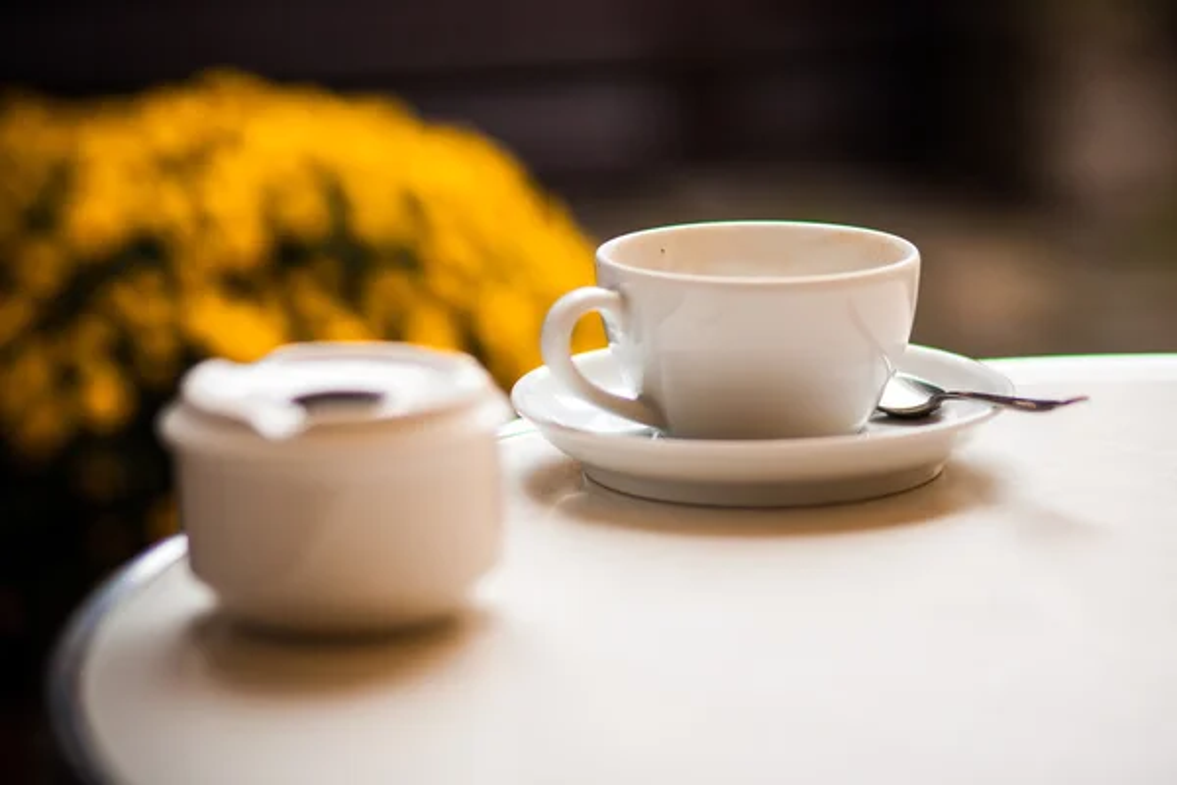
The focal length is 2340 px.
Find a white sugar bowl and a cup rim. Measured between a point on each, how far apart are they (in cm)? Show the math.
White sugar bowl: at (340, 485), depth ≈ 56.5 cm
Cup rim: at (762, 279), depth ≈ 69.3 cm
Difference across the image ≈ 12.4 cm
Depth difference = 69.3 - 56.5 = 12.8 cm
Straight-line distance = √(difference across the image² + depth difference²) = √(12.4² + 12.8²) = 17.8 cm
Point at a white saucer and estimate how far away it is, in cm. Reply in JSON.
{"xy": [756, 460], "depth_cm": 66.7}
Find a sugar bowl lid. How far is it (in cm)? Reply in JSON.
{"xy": [334, 385], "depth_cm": 58.7}
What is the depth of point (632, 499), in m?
0.69
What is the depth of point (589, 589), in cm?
62.7
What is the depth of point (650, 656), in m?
0.58
